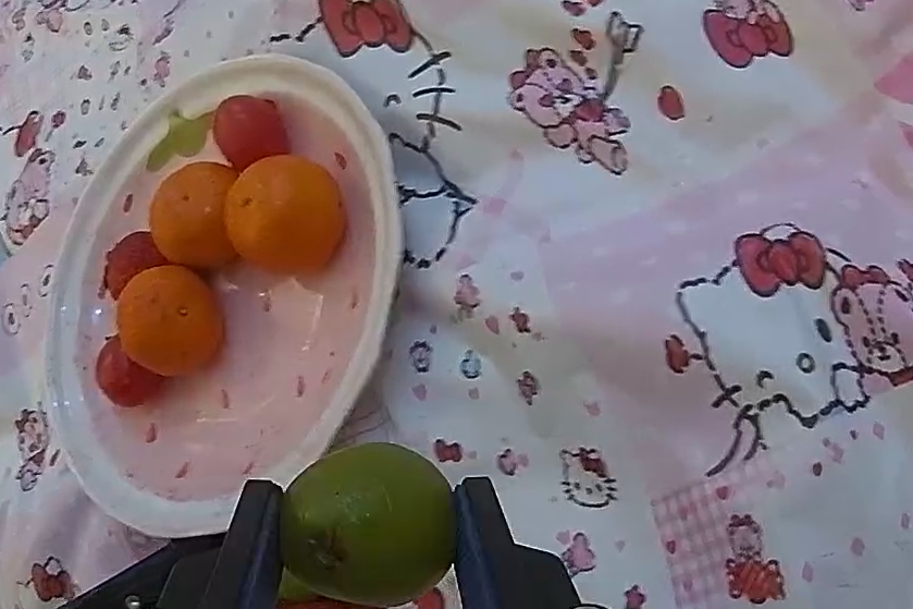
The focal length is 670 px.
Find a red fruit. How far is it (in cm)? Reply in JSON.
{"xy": [246, 123], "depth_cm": 25.7}
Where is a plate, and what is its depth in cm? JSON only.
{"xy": [168, 467], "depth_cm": 26.6}
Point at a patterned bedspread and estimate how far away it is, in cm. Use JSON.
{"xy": [790, 0], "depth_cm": 14.9}
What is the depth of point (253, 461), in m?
0.242
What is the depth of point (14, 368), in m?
0.350
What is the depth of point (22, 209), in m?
0.347
